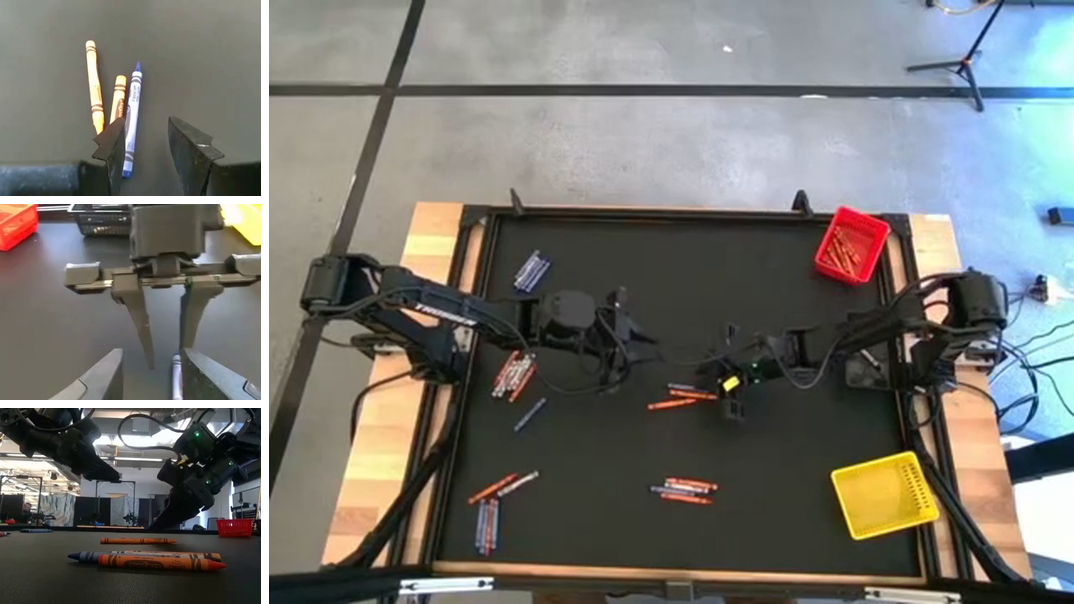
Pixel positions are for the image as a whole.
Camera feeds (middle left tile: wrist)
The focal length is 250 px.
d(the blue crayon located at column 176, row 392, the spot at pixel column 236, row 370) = 71 mm
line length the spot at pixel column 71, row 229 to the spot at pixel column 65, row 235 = 23 mm
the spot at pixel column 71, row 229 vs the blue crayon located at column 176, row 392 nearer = The blue crayon located at column 176, row 392
